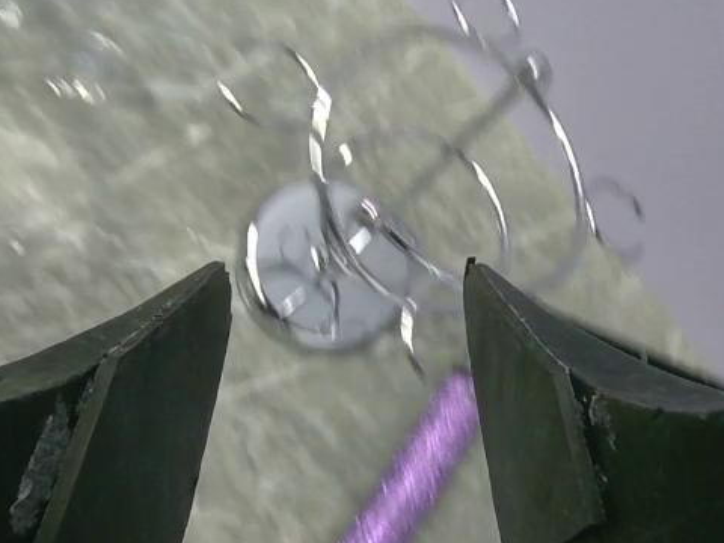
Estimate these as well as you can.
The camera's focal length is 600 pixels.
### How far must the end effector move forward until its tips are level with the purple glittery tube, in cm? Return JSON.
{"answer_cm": 2.4}

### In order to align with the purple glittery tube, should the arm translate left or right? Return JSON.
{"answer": "right"}

